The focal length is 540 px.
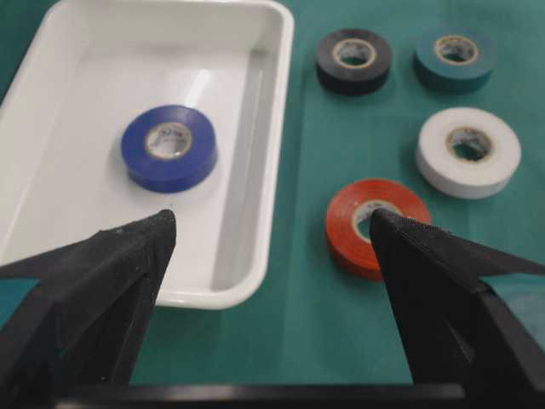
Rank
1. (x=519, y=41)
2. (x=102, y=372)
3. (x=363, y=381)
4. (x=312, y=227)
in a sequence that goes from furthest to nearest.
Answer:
(x=519, y=41) → (x=312, y=227) → (x=363, y=381) → (x=102, y=372)

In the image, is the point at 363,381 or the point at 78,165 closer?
the point at 363,381

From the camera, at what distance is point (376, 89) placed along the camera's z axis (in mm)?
473

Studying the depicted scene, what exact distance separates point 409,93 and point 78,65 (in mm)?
303

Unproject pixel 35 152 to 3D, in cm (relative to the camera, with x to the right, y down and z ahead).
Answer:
(-18.9, -4.0, 44.6)

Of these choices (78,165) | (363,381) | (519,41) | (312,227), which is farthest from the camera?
(519,41)

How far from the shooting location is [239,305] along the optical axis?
37.3cm

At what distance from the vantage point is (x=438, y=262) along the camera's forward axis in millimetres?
112

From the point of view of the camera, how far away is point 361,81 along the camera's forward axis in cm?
45.9

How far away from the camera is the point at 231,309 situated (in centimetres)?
37.1

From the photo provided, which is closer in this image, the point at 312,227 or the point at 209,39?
the point at 312,227

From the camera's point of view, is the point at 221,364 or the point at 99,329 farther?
the point at 221,364

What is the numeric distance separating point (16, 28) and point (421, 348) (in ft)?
1.779

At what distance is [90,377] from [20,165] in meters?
0.349

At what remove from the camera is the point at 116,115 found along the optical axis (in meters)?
0.470

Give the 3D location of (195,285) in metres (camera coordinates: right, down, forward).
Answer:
(-0.049, 0.060, 0.381)

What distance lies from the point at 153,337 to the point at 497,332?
1.002 feet

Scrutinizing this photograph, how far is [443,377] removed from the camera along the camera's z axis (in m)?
0.122

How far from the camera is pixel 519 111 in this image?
0.458 m

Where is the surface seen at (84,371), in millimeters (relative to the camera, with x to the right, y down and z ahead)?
(-42, 40, 125)

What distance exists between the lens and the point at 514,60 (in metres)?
0.489

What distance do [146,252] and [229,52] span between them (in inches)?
15.66

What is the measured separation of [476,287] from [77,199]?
37.5 cm
